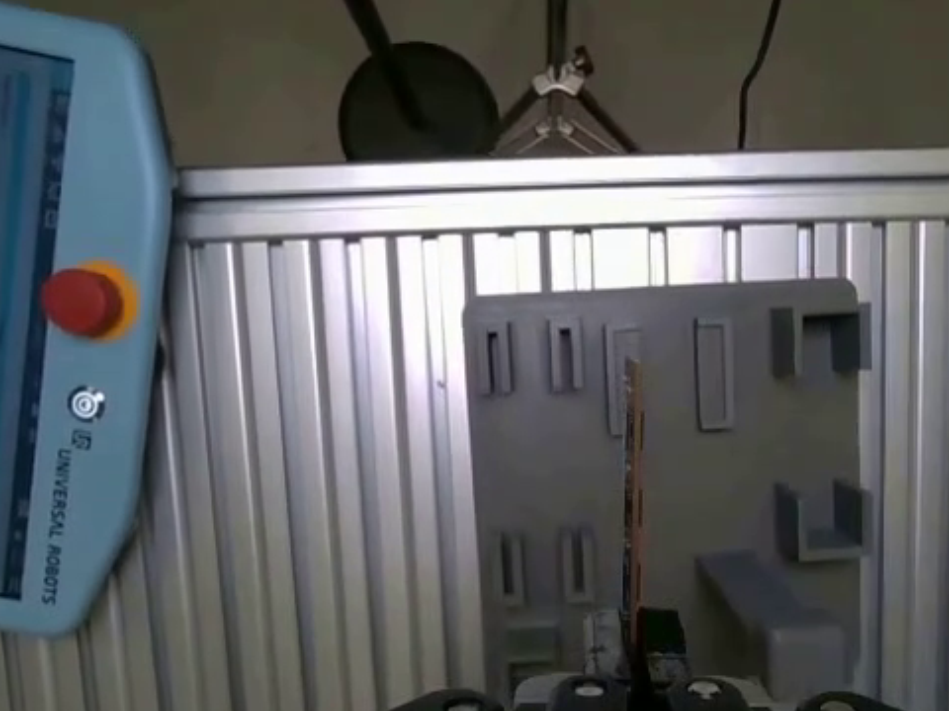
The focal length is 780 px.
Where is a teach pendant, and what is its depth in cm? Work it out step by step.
Pixel: (14, 344)
Edge pixels: (55, 14), (55, 634)
Size in the image = 634 - 14 = 620 px
Physical size ≈ 29.2 cm
Distance = focal length · physical size / size in the image = 780 · 29.2 / 620 = 36.7 cm
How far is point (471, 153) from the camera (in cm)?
114.6
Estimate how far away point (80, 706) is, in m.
0.424
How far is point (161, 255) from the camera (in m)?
0.365
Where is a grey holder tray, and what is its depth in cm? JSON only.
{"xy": [750, 526], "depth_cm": 42.1}
